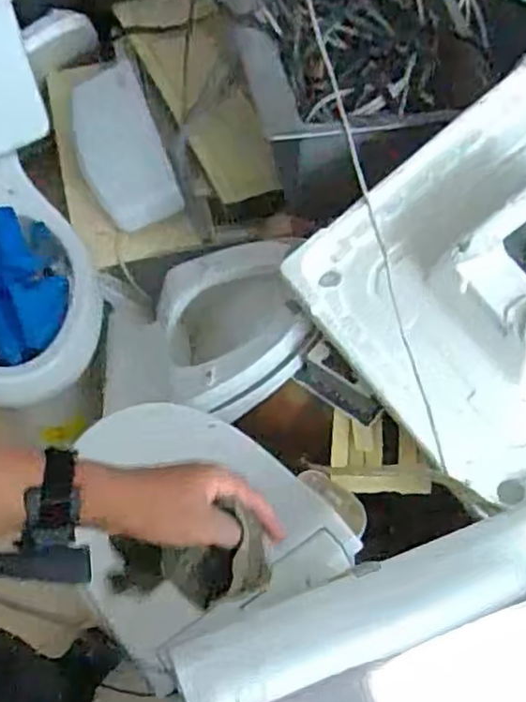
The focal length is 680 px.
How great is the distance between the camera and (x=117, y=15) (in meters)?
1.922

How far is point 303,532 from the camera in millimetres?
1015

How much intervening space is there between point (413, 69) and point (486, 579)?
3.861ft

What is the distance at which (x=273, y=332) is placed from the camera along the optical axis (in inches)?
51.86

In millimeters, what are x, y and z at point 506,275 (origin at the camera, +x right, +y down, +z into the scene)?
(370, -100, 1070)

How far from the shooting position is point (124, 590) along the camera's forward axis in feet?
2.117

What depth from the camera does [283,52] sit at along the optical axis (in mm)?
1519

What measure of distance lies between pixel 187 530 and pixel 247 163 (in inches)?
49.35

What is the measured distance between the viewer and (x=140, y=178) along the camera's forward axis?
1793 millimetres

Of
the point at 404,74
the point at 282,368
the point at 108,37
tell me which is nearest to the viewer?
the point at 282,368

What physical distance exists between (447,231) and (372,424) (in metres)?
0.346

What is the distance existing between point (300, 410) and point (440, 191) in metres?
0.444

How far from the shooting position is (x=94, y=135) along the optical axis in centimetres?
185.5

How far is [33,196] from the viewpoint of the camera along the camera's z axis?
1.685 metres

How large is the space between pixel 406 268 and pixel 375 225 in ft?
0.296

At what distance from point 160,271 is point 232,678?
1.225 metres

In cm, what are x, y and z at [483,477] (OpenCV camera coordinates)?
(36.5, 21.5, 108.7)

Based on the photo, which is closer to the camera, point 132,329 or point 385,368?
point 385,368

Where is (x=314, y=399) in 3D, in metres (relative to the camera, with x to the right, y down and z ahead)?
(0.100, 0.104, 1.288)

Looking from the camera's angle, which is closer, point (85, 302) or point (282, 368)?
point (282, 368)

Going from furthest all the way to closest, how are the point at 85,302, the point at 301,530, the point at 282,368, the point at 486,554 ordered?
1. the point at 85,302
2. the point at 282,368
3. the point at 301,530
4. the point at 486,554

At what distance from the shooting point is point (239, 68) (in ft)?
5.242

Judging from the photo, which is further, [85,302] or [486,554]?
[85,302]
